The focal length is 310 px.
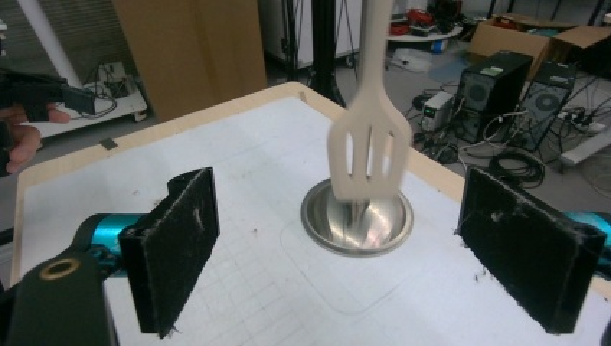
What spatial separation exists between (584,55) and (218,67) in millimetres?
2452

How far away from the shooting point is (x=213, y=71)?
1923 mm

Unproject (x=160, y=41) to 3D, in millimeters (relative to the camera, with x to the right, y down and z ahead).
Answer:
(-789, -727, 1704)

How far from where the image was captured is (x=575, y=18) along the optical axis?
240.3 centimetres

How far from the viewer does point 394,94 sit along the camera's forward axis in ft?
6.980

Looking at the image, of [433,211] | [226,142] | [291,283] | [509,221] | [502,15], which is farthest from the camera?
[502,15]

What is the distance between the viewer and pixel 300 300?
1.073 feet

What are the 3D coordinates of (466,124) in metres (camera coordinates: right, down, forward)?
(0.832, -0.252, 1.604)

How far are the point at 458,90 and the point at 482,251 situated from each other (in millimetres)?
1695

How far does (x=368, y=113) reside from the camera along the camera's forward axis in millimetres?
276

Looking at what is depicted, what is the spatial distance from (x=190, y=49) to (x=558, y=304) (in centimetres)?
201.1

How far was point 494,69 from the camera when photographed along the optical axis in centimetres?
146.8

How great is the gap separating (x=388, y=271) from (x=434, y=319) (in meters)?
0.064

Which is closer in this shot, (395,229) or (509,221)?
(509,221)

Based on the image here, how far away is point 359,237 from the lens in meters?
0.381

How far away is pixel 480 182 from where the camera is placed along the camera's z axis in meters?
0.089

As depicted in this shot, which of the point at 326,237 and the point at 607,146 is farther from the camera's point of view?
the point at 607,146
